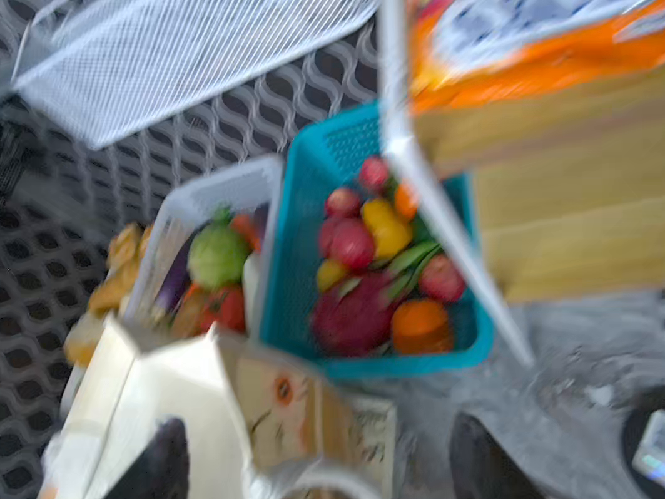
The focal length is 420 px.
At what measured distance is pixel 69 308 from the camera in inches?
33.42

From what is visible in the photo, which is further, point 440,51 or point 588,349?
point 588,349

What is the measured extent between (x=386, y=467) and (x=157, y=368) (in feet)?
0.93

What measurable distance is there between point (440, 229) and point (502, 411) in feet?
0.95

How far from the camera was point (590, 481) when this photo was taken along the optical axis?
401 millimetres

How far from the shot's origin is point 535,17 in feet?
0.60

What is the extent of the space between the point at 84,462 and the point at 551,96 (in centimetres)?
37.8

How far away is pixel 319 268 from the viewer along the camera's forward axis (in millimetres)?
584

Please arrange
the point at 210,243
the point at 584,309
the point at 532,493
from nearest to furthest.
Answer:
the point at 532,493, the point at 584,309, the point at 210,243

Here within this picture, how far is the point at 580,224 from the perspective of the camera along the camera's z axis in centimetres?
33.0

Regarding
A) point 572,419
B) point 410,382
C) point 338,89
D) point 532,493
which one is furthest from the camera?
point 338,89

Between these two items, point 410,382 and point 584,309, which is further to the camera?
point 410,382

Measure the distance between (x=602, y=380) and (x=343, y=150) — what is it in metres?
0.42

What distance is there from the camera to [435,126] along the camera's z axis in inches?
7.88

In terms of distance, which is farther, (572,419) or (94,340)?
(94,340)

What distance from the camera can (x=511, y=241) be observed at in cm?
35.1

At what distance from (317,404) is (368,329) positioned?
118mm

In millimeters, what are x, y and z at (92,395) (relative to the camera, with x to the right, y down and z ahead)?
(-186, 103, 332)

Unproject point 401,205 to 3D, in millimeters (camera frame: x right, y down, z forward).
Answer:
(91, -58, 555)

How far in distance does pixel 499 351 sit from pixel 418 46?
0.36 metres

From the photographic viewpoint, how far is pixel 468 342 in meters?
0.48

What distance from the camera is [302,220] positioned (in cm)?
60.0

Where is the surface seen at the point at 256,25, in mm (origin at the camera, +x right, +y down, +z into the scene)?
(-67, -185, 348)
